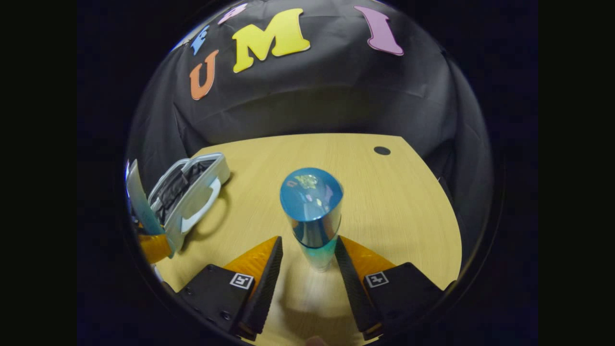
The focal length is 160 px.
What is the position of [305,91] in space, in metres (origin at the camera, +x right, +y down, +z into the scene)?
(-0.013, -0.341, 0.468)

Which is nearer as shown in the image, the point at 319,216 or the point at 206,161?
the point at 319,216

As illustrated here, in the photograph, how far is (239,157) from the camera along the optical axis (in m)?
0.460

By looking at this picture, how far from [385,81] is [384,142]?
10.11 inches

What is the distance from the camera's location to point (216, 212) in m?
0.269

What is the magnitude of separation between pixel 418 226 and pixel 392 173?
0.503ft

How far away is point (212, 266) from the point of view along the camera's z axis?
67 millimetres

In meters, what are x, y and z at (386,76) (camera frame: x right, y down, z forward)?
(0.270, -0.392, 0.368)

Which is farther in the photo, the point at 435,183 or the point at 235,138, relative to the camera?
the point at 235,138

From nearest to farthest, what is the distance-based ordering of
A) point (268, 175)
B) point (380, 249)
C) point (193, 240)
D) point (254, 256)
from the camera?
point (254, 256) < point (380, 249) < point (193, 240) < point (268, 175)

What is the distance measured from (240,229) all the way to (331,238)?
204 mm

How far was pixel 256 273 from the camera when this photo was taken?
3.02 inches

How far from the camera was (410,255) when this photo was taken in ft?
0.475

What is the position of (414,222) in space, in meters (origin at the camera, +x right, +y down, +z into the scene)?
(0.168, 0.084, 0.189)

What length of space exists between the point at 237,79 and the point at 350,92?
1.538ft

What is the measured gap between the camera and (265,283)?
0.069 meters

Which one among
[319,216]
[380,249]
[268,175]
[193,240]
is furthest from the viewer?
[268,175]

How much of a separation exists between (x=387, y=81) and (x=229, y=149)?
0.669 meters

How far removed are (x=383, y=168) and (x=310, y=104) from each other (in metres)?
0.370

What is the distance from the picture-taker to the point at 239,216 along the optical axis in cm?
25.5

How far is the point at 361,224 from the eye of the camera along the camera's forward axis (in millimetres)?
209

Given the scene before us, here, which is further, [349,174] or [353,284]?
[349,174]

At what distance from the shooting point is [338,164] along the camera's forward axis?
35.4cm
